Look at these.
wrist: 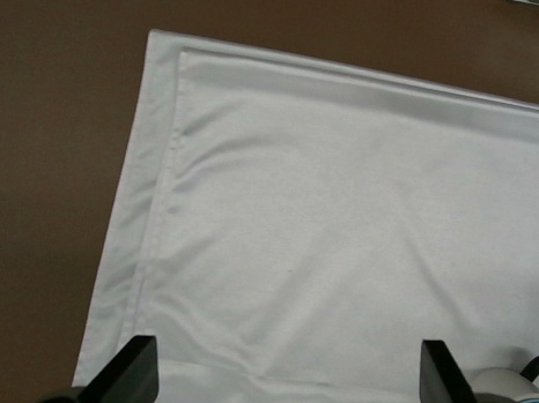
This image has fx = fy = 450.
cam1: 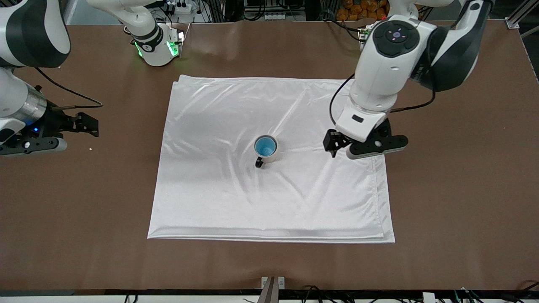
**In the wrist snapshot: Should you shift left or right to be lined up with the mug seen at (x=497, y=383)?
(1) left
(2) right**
2

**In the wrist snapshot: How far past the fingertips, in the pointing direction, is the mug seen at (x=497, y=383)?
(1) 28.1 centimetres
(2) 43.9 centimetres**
1

